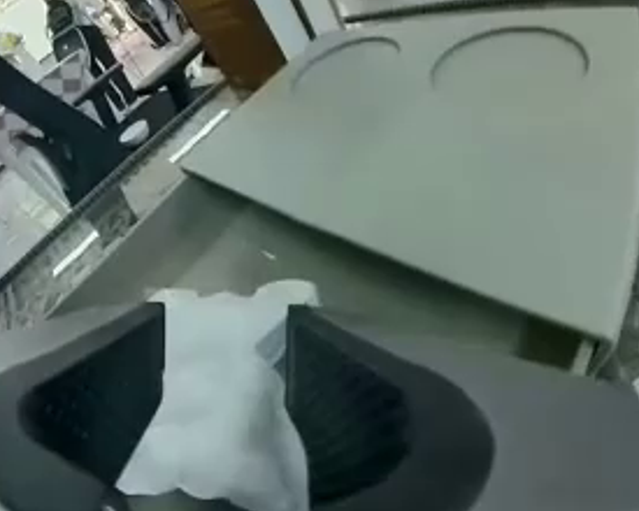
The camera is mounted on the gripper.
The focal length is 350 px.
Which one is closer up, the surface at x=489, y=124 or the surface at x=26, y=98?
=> The surface at x=489, y=124.
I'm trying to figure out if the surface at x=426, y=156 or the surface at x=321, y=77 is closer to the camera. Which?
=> The surface at x=426, y=156.
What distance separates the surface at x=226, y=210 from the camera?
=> 235 mm.
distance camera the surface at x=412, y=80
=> 181 mm.
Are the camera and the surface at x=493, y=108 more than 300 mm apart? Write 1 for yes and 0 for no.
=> 0
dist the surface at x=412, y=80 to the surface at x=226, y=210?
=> 145 mm.
